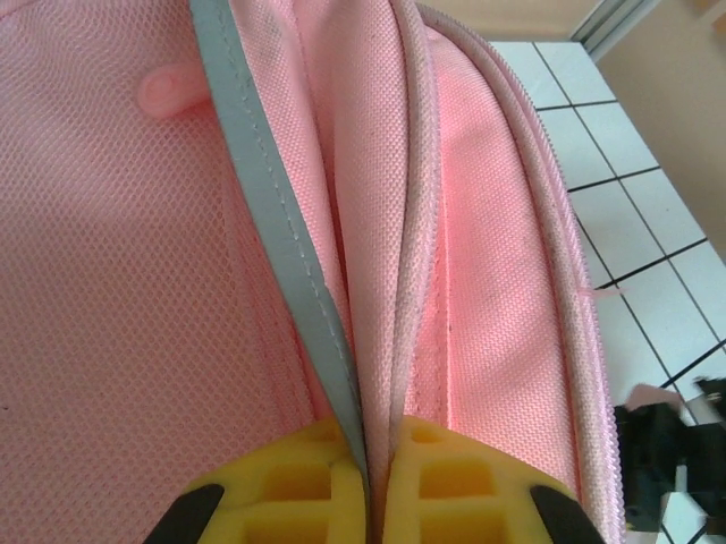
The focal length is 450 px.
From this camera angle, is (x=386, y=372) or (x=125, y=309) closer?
(x=386, y=372)

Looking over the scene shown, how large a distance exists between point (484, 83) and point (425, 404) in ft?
0.281

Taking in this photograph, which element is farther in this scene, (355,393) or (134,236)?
(134,236)

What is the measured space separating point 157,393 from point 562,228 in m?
0.109

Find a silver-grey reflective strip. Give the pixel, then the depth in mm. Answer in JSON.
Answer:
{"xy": [272, 193], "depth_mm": 87}

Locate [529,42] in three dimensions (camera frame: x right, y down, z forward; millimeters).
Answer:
(206, -284, 544)

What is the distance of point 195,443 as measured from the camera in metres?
0.110

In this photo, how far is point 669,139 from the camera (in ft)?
1.874

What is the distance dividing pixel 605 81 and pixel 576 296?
596 mm

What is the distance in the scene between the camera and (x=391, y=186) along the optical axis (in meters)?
0.089

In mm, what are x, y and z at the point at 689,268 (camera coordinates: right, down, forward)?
(357, -7, 483)

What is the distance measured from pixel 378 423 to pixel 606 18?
71.0cm

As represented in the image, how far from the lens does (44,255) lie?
12.1 cm

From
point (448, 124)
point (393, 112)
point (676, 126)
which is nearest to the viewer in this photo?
point (393, 112)

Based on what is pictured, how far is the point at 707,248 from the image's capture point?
1.675 feet

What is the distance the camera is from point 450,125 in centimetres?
11.6

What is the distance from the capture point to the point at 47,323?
0.118 m

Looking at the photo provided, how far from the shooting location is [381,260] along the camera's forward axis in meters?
0.085
